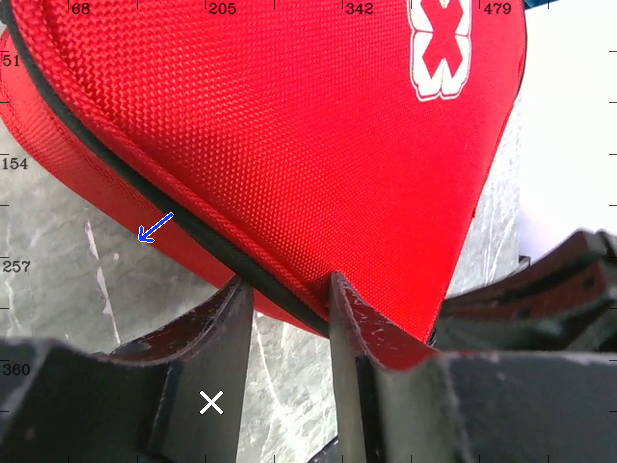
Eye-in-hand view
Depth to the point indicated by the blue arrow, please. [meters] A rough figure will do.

Its depth is about 0.18 meters.

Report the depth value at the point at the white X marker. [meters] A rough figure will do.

Close to 0.08 meters.

